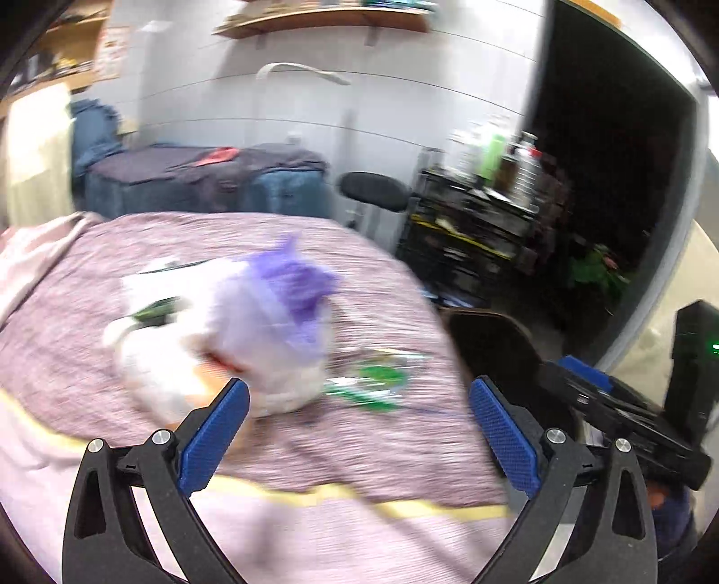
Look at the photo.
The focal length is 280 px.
Could you tell me how far apart point (403, 477) and point (450, 331) really are?
[1] 17.4 centimeters
[2] 34.4 centimeters
Answer: [2]
farther from camera: point (232, 85) or point (246, 512)?
[1] point (246, 512)
[2] point (232, 85)
Answer: [2]
As seen in the photo, which lies farther from the camera: point (403, 477) or point (293, 105)?
[1] point (403, 477)
[2] point (293, 105)
Answer: [2]
